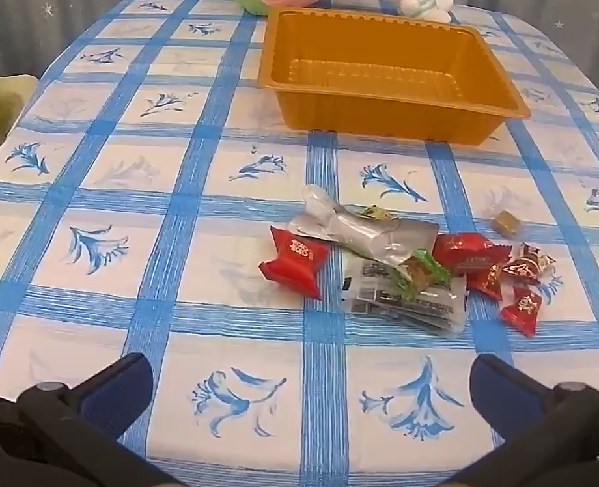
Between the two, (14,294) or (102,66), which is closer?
(14,294)

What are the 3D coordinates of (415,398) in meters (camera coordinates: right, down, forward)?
(0.071, 0.096, 0.284)

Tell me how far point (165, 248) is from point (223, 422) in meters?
0.15

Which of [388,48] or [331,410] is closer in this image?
[331,410]

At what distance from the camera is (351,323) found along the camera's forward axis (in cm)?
32.2

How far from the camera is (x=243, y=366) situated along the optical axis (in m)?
0.29

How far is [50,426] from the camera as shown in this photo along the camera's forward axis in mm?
74

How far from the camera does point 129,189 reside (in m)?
0.40

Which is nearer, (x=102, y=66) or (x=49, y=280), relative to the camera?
(x=49, y=280)

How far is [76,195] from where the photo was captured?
391mm

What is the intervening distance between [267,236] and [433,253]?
126mm

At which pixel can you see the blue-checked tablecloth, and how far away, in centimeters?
(169,245), 36.0 centimeters

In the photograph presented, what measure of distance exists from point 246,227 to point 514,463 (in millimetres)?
325

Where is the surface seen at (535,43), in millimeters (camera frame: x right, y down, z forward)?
(424, -362, 750)

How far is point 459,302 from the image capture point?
31.7 centimetres

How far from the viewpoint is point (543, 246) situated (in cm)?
38.7

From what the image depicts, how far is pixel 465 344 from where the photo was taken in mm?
314

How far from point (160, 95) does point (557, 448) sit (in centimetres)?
52.9
